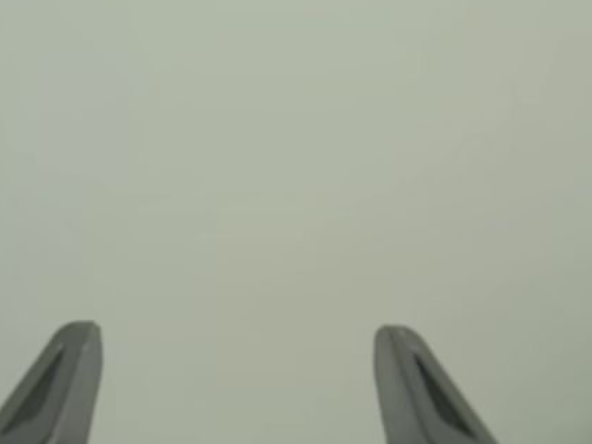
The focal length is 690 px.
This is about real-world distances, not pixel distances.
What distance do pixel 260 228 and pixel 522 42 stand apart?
0.282 meters

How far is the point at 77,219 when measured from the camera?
0.625m

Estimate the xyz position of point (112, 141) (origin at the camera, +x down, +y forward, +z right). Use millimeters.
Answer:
(-71, 609, -162)

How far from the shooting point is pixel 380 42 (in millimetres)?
627

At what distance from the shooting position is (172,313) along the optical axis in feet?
2.208

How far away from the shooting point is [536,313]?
74.8 cm

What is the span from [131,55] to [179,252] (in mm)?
183

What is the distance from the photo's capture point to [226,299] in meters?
0.679

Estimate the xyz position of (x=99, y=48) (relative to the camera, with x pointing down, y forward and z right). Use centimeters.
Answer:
(-14.5, 58.2, -16.4)

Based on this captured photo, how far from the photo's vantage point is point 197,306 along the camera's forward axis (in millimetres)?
676

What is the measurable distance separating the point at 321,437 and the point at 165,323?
0.750 feet

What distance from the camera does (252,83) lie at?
2.022ft

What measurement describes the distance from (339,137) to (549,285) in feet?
0.919

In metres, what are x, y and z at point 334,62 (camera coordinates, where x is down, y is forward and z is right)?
(-0.137, 0.625, 0.032)

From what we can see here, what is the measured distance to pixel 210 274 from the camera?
667mm

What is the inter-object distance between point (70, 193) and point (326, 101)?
9.61 inches

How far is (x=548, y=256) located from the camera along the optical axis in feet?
2.383
